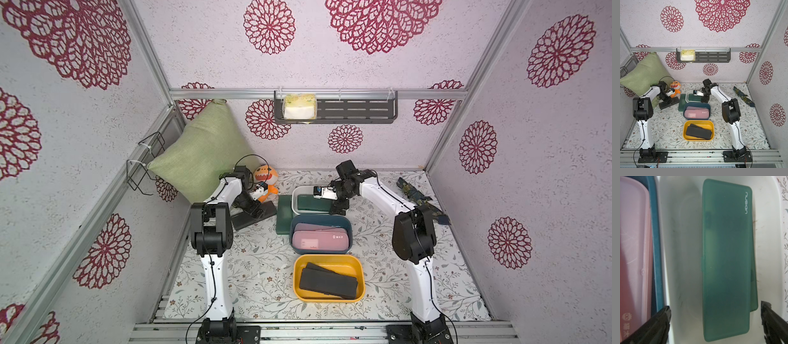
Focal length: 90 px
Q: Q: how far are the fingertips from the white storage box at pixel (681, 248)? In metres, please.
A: 0.103 m
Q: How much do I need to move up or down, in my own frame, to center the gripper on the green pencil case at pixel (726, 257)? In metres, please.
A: up 0.028 m
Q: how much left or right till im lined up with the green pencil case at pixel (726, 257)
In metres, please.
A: right 0.015 m
